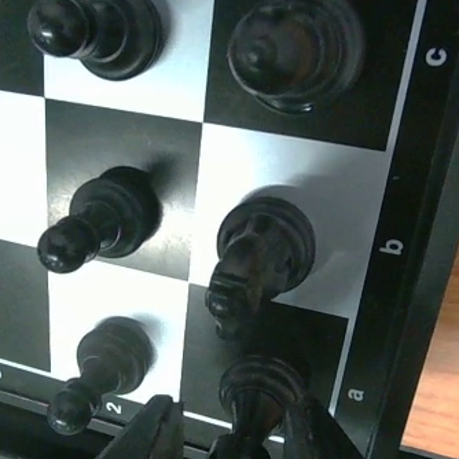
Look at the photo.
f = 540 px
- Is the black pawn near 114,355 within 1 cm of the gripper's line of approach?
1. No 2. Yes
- 1
